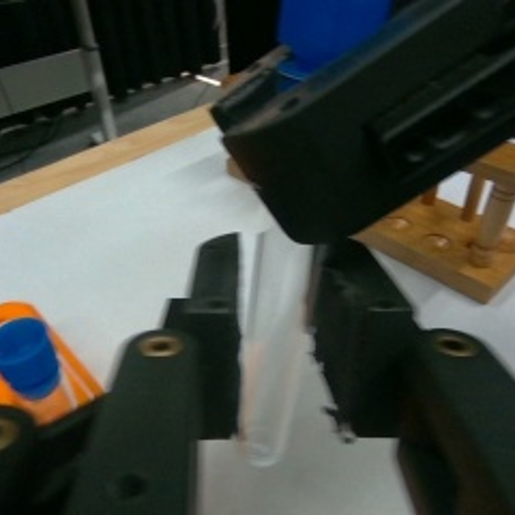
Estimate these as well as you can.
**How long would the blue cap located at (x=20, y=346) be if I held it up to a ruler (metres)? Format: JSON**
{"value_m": 0.022}

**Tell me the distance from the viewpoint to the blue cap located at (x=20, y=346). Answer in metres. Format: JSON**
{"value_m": 0.124}

